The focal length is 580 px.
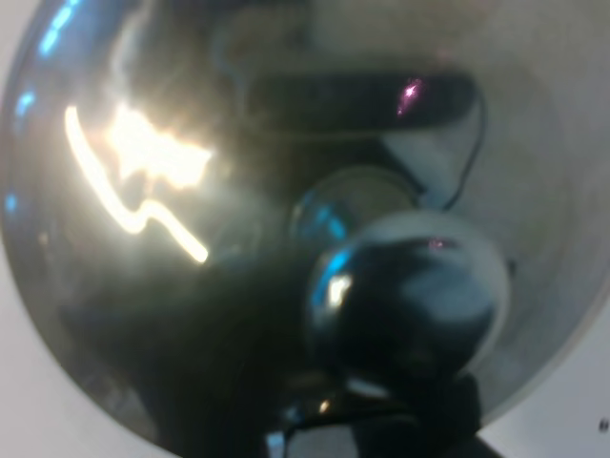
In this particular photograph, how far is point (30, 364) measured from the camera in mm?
230

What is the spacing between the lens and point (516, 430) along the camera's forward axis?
0.261 metres

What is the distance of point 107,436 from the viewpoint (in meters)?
0.240

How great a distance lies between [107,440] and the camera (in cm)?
24.0

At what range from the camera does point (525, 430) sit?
0.262m

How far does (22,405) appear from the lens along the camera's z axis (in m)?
0.232

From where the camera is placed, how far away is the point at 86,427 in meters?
0.238
